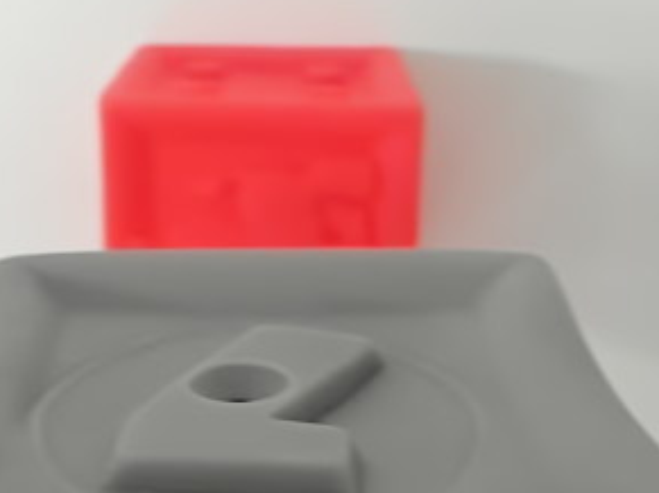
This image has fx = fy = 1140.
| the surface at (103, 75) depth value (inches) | 9 |
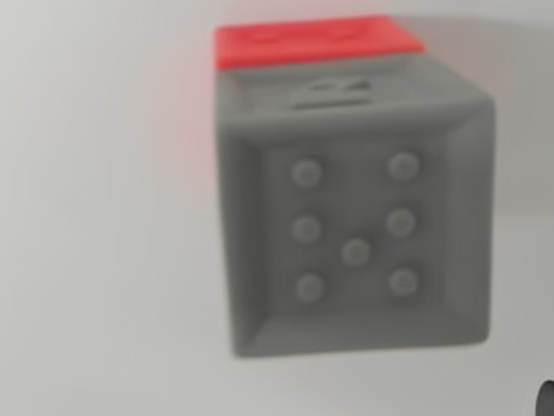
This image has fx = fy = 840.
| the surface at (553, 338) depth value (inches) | 12 |
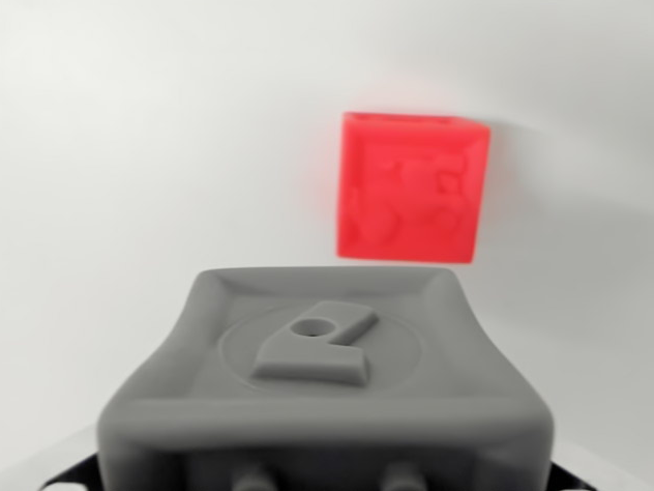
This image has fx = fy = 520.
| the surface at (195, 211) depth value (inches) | 10 |
